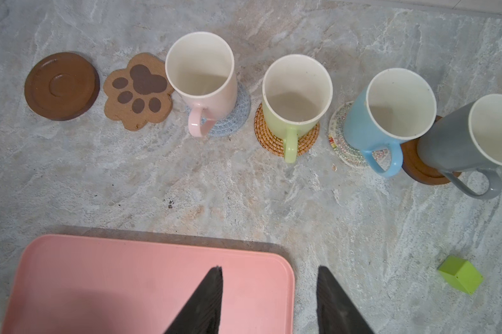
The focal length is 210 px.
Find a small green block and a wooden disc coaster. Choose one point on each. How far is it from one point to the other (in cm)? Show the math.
Small green block: pixel (459, 274), depth ≈ 29.4 cm
Wooden disc coaster: pixel (62, 86), depth ≈ 36.2 cm
Offset in the image plane ≈ 66.3 cm
Depth offset = 36.2 - 29.4 = 6.8 cm
Distance = sqrt(offset in the image plane^2 + depth offset^2) = sqrt(66.3^2 + 6.8^2) = 66.6 cm
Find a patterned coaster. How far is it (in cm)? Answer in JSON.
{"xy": [340, 141], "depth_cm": 34.9}
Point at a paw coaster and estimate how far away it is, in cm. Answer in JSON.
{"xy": [138, 91], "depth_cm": 36.7}
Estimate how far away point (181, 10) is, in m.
0.40
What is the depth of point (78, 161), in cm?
34.7
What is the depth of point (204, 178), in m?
0.34
